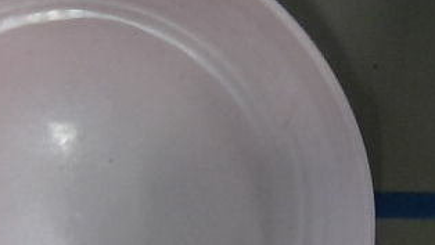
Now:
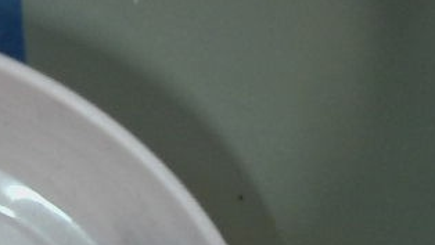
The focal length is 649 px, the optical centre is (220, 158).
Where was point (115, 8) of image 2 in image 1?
out of view
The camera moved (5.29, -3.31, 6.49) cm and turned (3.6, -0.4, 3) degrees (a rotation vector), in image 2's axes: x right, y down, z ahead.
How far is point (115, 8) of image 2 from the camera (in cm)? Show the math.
Match in image 1: out of view, so can't triangulate
Depth by eye: about 17.3 cm
